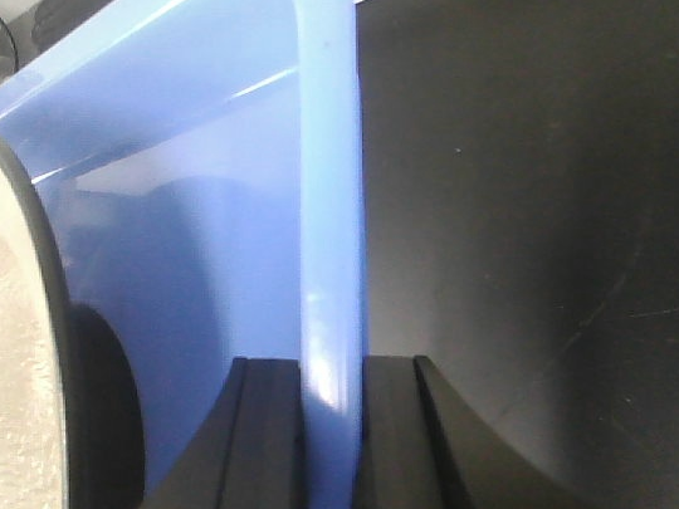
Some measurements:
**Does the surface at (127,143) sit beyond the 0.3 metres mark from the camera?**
no

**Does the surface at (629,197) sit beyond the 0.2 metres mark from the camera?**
yes

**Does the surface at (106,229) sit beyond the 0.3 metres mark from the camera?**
no

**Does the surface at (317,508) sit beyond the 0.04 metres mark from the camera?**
yes

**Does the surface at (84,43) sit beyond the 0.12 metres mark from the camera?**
yes

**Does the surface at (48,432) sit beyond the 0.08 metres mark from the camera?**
yes

